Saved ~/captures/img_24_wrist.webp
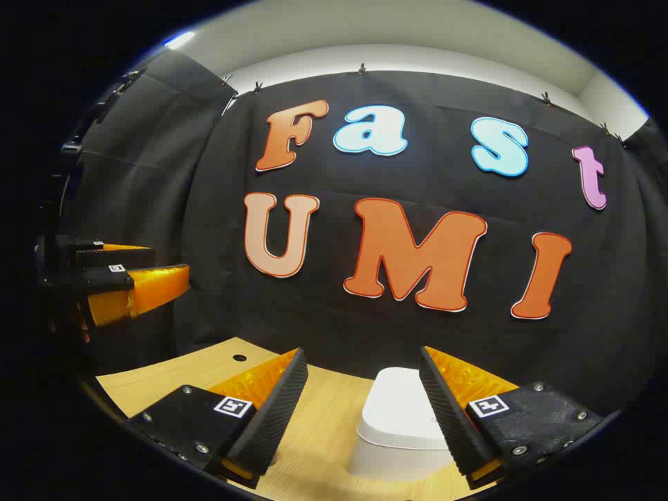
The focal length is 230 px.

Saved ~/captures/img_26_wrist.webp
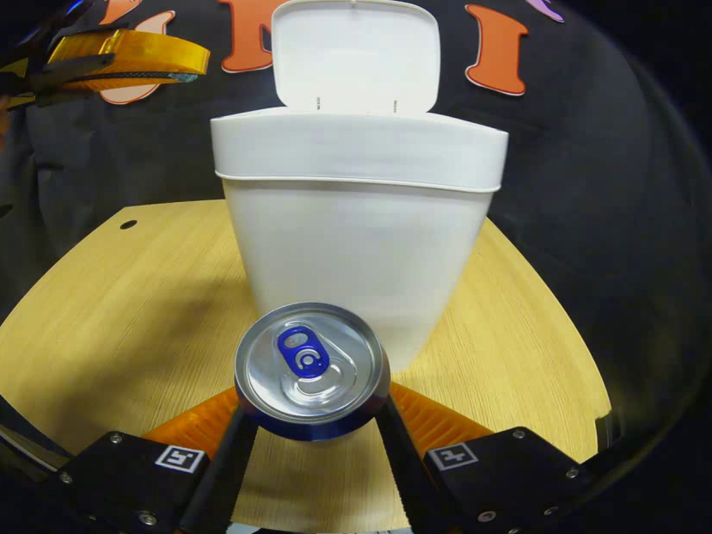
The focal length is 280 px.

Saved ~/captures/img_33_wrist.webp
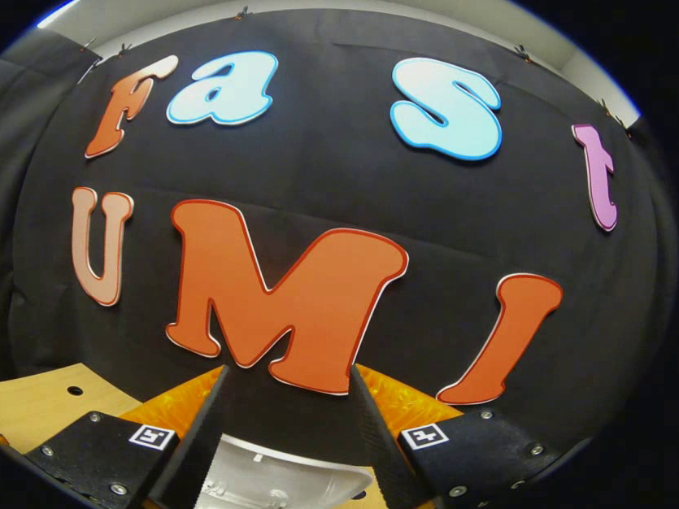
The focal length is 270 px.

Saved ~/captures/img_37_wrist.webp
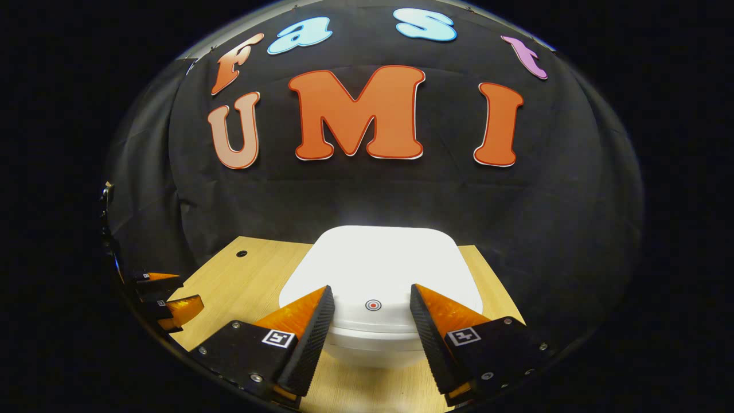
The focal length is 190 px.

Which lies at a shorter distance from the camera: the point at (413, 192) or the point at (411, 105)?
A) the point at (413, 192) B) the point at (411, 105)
B
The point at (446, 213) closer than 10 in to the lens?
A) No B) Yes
A
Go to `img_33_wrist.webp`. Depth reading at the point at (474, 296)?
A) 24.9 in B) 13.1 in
B
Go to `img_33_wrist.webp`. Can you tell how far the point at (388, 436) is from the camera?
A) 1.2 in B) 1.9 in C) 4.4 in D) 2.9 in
D
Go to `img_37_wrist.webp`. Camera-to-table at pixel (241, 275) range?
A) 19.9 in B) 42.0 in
A
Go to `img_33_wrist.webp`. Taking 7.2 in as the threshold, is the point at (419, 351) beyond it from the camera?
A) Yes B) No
A
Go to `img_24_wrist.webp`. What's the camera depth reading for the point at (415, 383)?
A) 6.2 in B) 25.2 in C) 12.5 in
C
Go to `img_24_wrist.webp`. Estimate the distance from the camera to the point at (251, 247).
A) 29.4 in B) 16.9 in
A
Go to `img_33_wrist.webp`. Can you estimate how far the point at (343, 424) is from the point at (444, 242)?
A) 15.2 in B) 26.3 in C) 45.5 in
A
